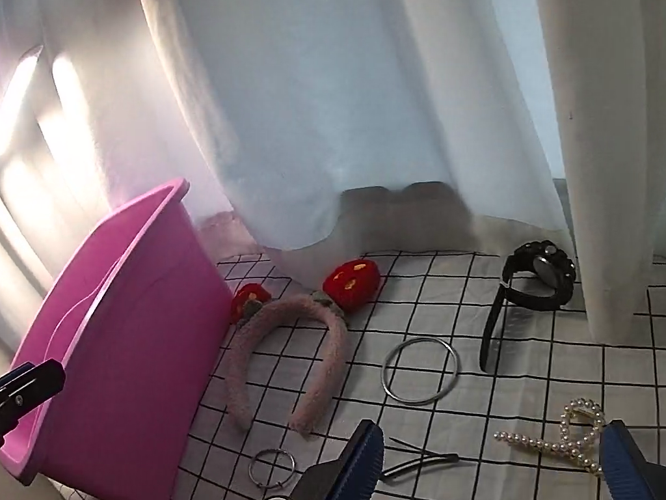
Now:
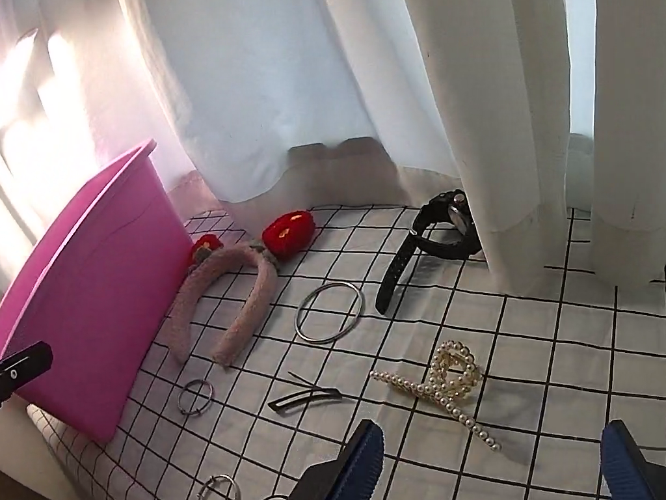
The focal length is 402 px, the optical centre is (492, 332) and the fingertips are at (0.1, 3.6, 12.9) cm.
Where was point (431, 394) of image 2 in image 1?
[566, 451]
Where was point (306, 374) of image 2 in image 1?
[409, 438]
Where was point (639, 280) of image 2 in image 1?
out of view
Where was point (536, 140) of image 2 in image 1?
[647, 188]
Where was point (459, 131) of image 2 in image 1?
[586, 172]
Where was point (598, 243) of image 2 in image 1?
out of view
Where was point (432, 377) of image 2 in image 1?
[561, 434]
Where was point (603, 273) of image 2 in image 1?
out of view
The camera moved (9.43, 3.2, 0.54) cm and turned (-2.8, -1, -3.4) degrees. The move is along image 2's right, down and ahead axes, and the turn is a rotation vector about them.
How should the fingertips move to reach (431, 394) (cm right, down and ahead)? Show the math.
Match in image 1: (566, 451)
Lens distortion: small
Without the rotation = (566, 451) rotated by (2.8, 1, 3.4) degrees = (566, 435)
Parallax in x = 566 - 431 = 135 px
Pixels from centre = 566 - 492 = 74 px
Depth = (focal length * move right - pixels from centre * move ahead) / parallax = (402 * 9.43 - 74 * 0.54) / 135 = (3790.86 - 39.96) / 135 = 3750.9 / 135 = 27.8 cm
Right of the camera = (x - centre x) * depth / focal length = (431 - 492) * 27.8 / 402 = -4.2 cm
Down from the camera = (y - centre y) * depth / focal length = (394 - 332) * 27.8 / 402 = 4.3 cm
Offset = (right, down, depth) - fingertips = (-4.2, 4.3, 27.8) - (0.1, 3.6, 12.9) = (-4.3, 0.7, 14.9) cm
Is that point where the fingertips would close? no
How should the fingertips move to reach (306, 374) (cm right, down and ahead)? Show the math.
Match in image 1: (409, 438)
Lens distortion: too large to triangulate
Estimated depth ≈ 32.0 cm
Right of the camera ≈ -16.2 cm
Down from the camera ≈ 3.6 cm
Offset = (right, down, depth) - fingertips = (-16.2, 3.6, 32.0) - (0.1, 3.6, 12.9) = (-16.3, 0.0, 19.1) cm
Is that point where the fingertips would close? no
